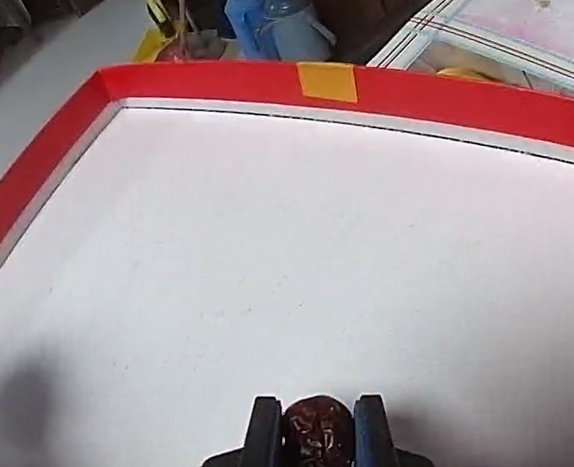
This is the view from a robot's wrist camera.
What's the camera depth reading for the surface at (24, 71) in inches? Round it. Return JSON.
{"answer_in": 116}
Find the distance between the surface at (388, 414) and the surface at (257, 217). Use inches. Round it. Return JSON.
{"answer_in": 4}
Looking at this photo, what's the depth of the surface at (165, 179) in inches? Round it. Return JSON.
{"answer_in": 9}
